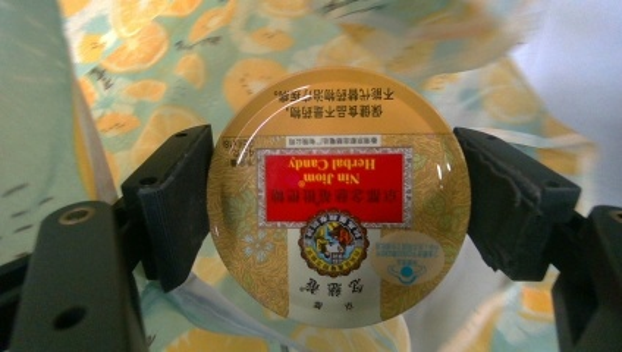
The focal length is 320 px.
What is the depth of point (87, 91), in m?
0.22
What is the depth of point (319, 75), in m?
0.08
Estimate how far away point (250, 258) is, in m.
0.08
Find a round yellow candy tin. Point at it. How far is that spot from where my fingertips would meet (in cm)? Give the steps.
Where the fingertips would meet: at (325, 162), depth ≈ 10.8 cm
Round yellow candy tin: at (339, 191), depth ≈ 7.8 cm
Ahead = object depth − fingertip depth = 7.8 − 10.8 = -3.0 cm
Right of the fingertips ≈ 0.2 cm
Down from the fingertips ≈ 0.8 cm
Total distance = √(ahead² + right² + down²) = √((-3.0)² + 0.2² + 0.8²) = 3.1 cm
